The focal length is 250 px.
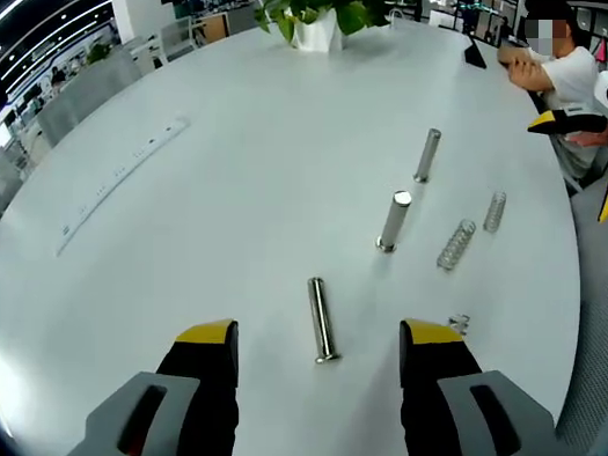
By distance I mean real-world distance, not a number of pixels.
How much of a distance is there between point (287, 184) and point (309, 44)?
0.50 m

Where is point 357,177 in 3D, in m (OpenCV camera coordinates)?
(0.053, -0.050, 0.236)

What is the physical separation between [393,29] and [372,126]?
36.57 inches

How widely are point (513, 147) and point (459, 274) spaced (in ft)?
0.87

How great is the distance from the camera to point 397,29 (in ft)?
2.51

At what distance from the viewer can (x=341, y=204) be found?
21.9 centimetres

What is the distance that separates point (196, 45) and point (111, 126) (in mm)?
2899

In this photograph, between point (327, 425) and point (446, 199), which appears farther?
point (446, 199)

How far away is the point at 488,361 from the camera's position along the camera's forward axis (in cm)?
12.4

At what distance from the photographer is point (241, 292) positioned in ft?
0.59

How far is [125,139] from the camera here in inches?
13.88

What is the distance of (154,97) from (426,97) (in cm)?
60.3

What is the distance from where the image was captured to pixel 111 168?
0.30 metres

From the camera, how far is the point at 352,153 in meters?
0.26

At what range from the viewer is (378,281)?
0.17 meters

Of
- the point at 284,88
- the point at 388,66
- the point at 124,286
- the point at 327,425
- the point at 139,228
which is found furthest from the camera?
the point at 388,66

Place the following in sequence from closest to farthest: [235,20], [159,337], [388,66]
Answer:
[159,337] < [388,66] < [235,20]

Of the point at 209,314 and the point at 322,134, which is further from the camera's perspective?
the point at 322,134

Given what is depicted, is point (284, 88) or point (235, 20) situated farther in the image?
point (235, 20)

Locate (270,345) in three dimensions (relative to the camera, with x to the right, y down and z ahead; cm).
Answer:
(-2.4, 8.1, 15.5)

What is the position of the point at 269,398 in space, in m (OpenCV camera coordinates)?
(-0.024, 0.114, 0.133)

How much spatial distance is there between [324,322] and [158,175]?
268mm

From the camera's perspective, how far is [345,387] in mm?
134
